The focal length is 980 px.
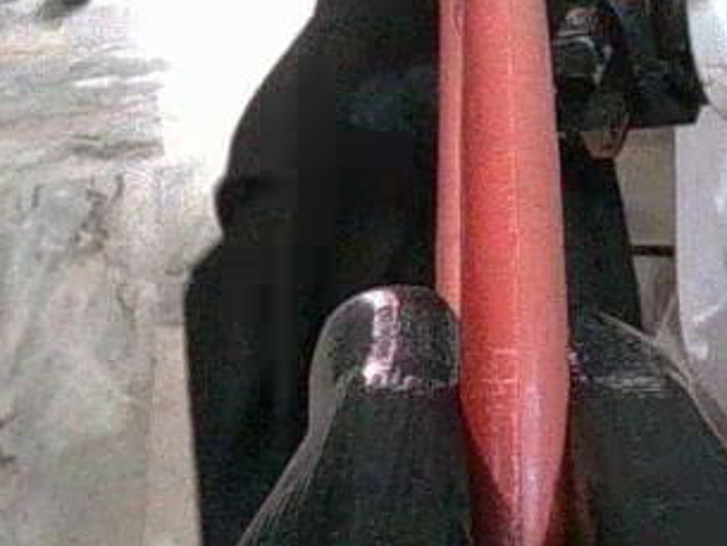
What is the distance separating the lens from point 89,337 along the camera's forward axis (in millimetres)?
1335

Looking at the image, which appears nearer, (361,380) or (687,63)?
(361,380)

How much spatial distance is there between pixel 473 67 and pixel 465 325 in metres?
0.030

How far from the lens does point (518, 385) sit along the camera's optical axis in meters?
0.072

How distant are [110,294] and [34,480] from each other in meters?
0.348

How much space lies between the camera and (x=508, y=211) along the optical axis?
0.264 feet

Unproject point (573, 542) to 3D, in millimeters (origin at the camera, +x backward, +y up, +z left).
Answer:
(-66, -19, -14)

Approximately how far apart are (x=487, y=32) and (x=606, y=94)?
175mm

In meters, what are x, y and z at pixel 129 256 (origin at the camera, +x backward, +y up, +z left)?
(-1.484, 0.026, 0.348)

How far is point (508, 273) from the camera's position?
0.077 meters

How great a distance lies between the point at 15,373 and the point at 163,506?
32.5 cm

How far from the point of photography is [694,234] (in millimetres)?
1018

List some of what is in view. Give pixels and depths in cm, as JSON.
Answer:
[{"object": "bar", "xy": [506, 187], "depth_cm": 8.2}]

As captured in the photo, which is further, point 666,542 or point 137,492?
point 137,492

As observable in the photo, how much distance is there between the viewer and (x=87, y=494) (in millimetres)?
1111

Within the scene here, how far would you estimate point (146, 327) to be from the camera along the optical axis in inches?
53.05

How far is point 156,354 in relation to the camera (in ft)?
4.264
